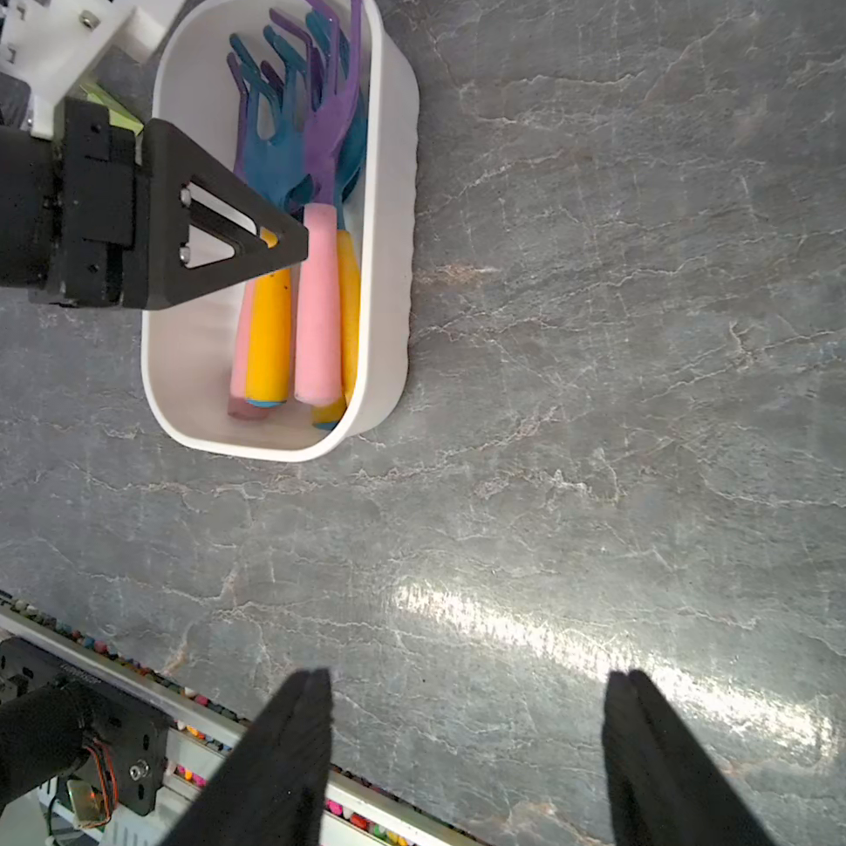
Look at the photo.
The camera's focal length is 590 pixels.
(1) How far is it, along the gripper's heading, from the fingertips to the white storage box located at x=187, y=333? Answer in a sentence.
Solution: The approach depth from the fingertips to the white storage box located at x=187, y=333 is about 28.2 centimeters.
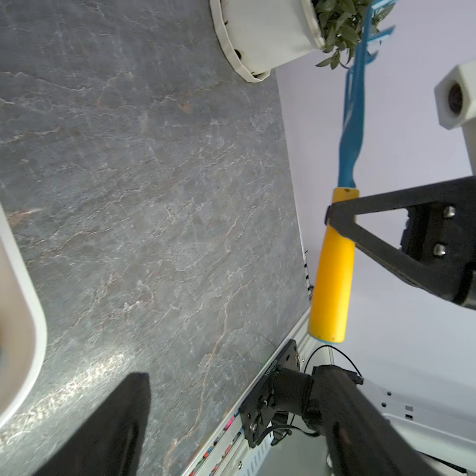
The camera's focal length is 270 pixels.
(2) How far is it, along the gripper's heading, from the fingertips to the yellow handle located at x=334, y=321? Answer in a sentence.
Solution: The approach depth from the fingertips to the yellow handle located at x=334, y=321 is about 5.8 centimeters.
